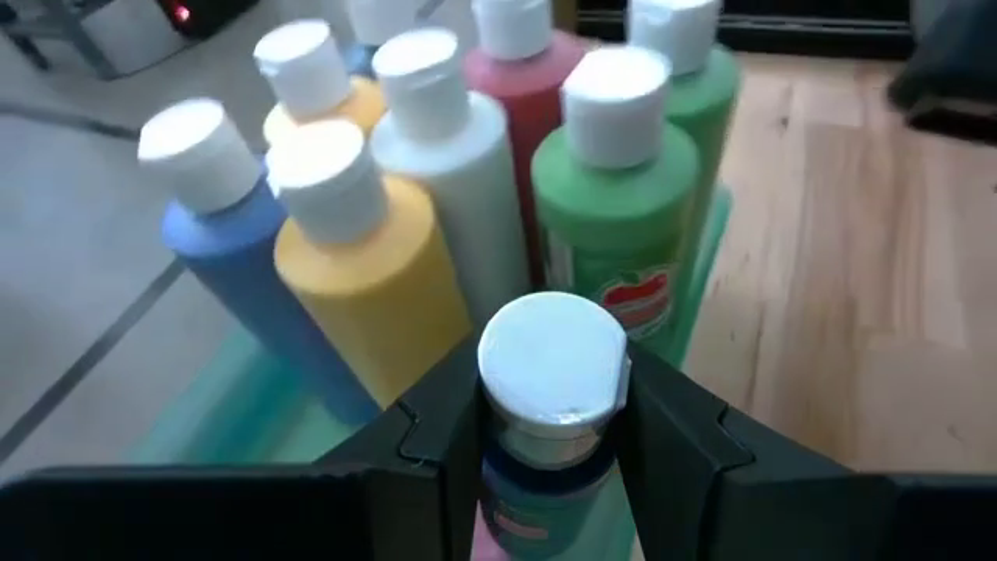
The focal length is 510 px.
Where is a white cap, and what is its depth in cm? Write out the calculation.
Position in the image: (192, 145)
Edges: (164, 109), (228, 205)
Size in the image = sqrt((228 - 164)^2 + (205 - 109)^2) = 115 px
Real size: about 3.3 cm
Depth = focal length * real size / size in the image = 510 * 3.3 / 115 = 14.6 cm
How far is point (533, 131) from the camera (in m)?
0.185
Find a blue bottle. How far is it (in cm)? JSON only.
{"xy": [223, 220], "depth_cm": 15.5}
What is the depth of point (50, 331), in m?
1.545
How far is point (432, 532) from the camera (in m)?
0.062
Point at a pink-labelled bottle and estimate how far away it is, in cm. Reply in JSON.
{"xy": [524, 59], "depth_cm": 18.4}
